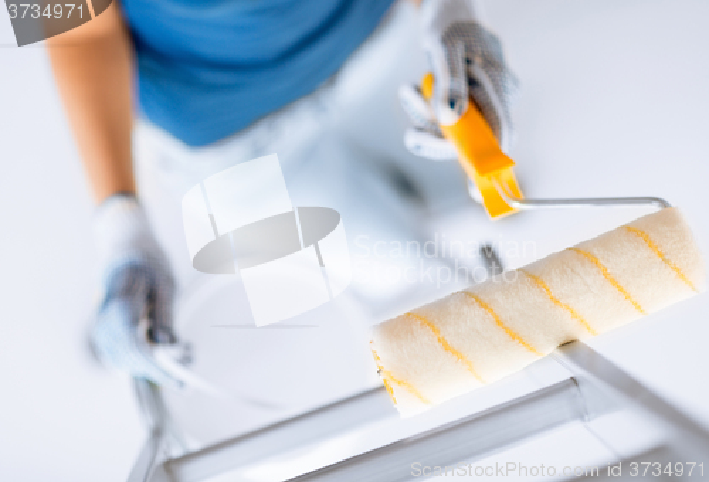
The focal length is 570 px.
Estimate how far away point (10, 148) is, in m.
0.70
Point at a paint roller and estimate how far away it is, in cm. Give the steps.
Position in the image: (532, 294)
Edge pixels: (379, 367), (685, 223)
Span in pixels = sqrt((685 - 379)^2 + (367 - 223)^2) = 338 px
Real span ≈ 21.2 cm
Depth = focal length * real span / span in pixels = 570 * 21.2 / 338 = 35.8 cm
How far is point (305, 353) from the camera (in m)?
0.67
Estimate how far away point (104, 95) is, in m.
0.62
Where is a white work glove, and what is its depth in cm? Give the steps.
Position in the image: (132, 291)
Edge pixels: (121, 194), (141, 377)
Span in pixels = sqrt((141 - 121)^2 + (377 - 194)^2) = 184 px
Real span ≈ 18.9 cm
Depth = focal length * real span / span in pixels = 570 * 18.9 / 184 = 58.5 cm
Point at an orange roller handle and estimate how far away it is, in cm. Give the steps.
Position in the image: (479, 155)
Edge pixels: (431, 74), (512, 211)
Span in pixels = sqrt((512 - 431)^2 + (211 - 74)^2) = 159 px
Real span ≈ 13.4 cm
Depth = focal length * real span / span in pixels = 570 * 13.4 / 159 = 48.0 cm
